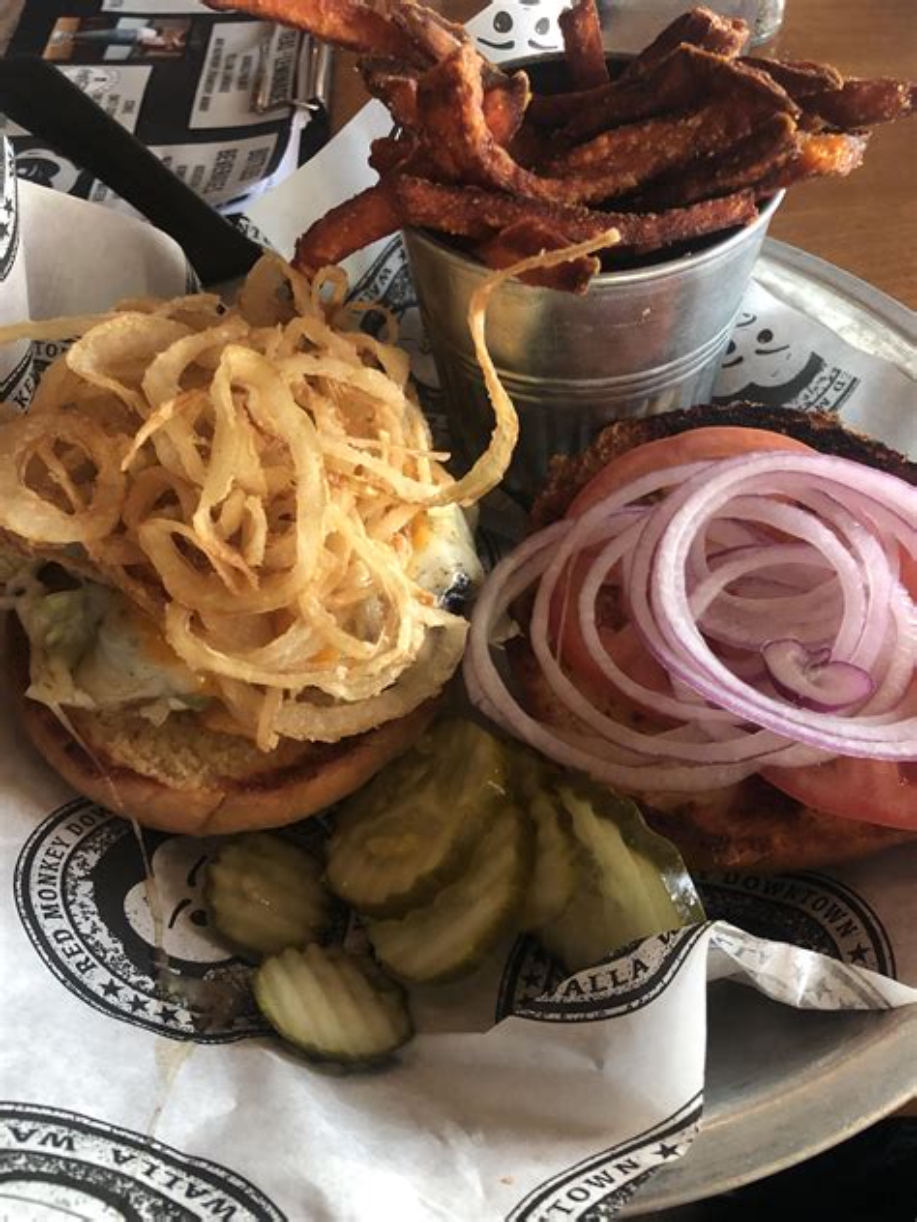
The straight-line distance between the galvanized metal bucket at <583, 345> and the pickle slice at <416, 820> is 135mm.
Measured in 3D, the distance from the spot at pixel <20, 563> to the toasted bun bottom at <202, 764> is 67mm.
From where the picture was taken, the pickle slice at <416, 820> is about 432mm away.
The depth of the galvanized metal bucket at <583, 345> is 481mm.
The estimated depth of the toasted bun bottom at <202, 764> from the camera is 446mm.
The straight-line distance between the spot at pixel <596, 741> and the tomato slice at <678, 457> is 76mm.
